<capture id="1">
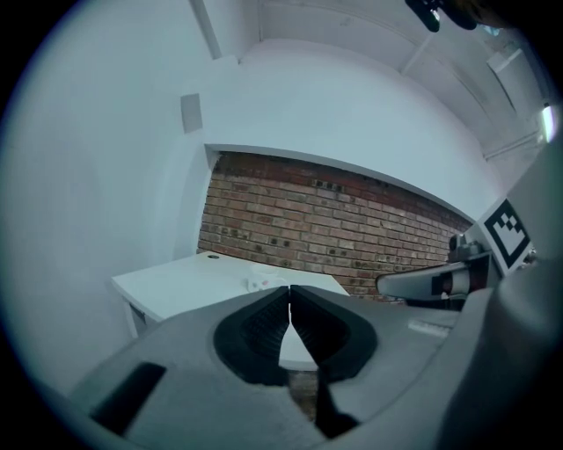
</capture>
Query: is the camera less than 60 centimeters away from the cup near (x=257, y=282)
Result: yes
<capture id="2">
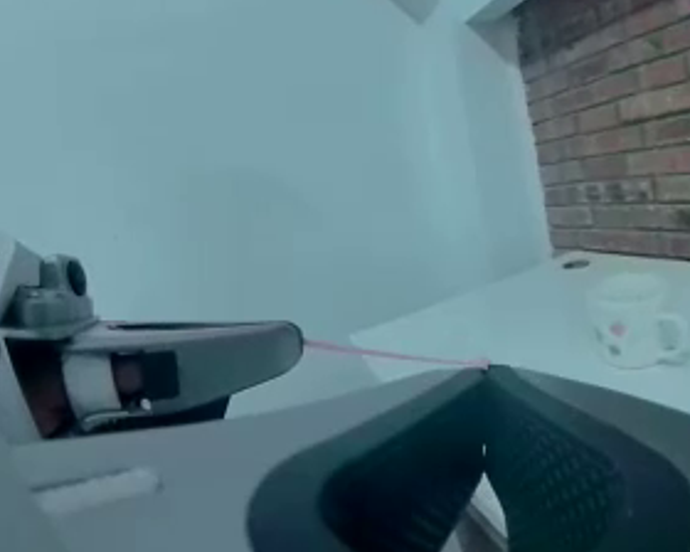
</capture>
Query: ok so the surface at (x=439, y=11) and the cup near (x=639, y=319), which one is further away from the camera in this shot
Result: the surface at (x=439, y=11)
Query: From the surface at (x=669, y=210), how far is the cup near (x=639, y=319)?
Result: 40.4 centimeters
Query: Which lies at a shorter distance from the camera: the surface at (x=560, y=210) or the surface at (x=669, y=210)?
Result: the surface at (x=669, y=210)
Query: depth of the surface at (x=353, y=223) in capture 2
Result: 93.6 centimeters
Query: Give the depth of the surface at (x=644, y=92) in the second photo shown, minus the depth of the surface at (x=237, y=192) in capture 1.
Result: -31.3 centimeters
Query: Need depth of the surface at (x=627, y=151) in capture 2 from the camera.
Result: 57.4 centimeters
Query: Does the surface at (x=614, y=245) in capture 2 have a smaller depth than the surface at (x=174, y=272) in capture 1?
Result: no
